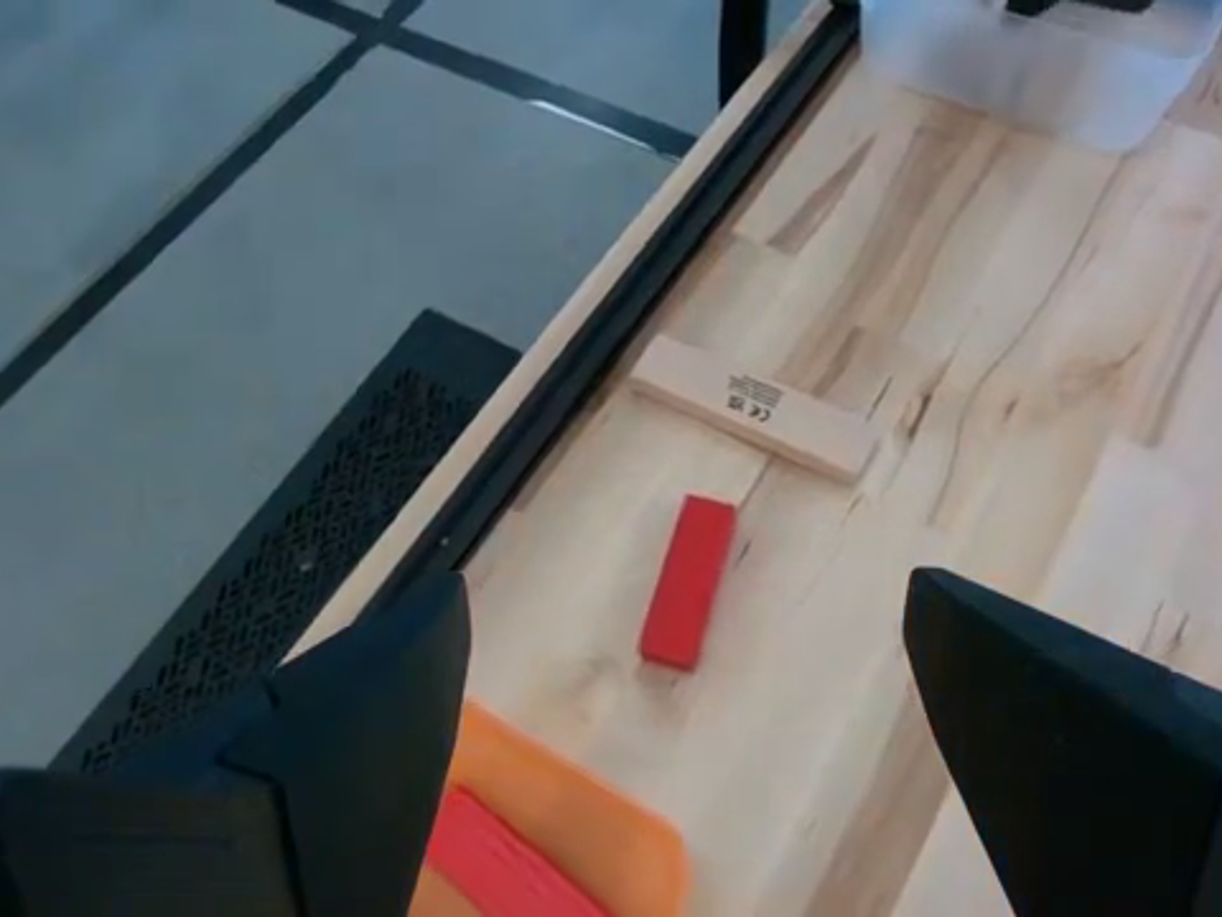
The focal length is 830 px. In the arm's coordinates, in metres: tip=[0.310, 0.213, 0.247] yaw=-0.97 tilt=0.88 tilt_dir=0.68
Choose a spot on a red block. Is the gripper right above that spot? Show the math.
Red block: at (512, 862)
Going straight down, the gripper lands at: (702, 835)
Gap right in the picture ~ -0.072 m
Gap up in the picture ~ -0.010 m
Picture right, in the arm's axes = (cos(yaw), sin(yaw)) = (cos(-0.97), sin(-0.97)) = (0.565, -0.825)
Picture up, in the arm's axes = (-sin(yaw), cos(yaw)) = (0.825, 0.565)
Move = gap right * picture right + gap up * picture up = -0.072 * (0.565, -0.825) + (-0.010) * (0.825, 0.565) = (-0.049, 0.054) m
Target = tip + move = (0.310, 0.213) + (-0.049, 0.054) = (0.261, 0.267) m
Distance to move = sqrt((-0.049)**2 + 0.054**2) = 0.073 m
Lined up (within 0.02 m)? 0.073 >= 0.02, so no
